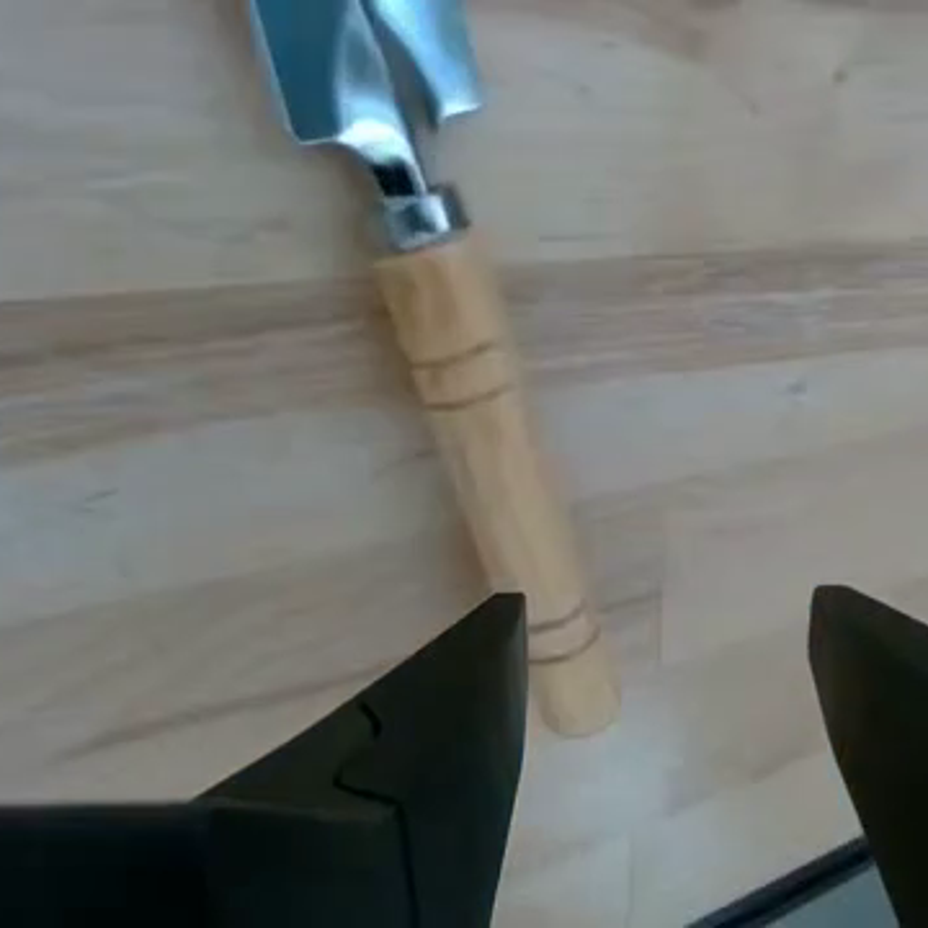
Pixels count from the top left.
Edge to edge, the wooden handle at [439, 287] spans 1.5 cm.
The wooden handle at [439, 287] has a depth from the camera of 12.1 cm.
